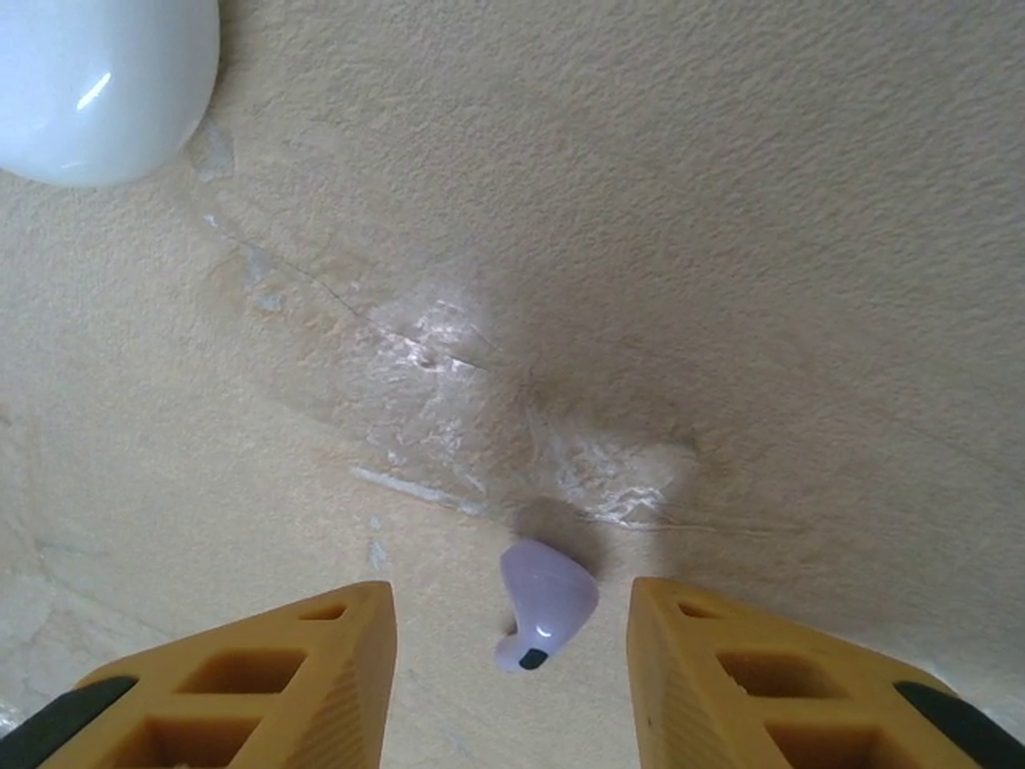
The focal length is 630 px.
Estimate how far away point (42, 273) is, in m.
0.120
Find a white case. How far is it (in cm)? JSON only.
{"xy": [96, 72], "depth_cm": 7.3}
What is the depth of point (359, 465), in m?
0.112
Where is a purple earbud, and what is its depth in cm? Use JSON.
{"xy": [540, 606], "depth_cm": 9.4}
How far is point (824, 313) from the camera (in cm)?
7.3
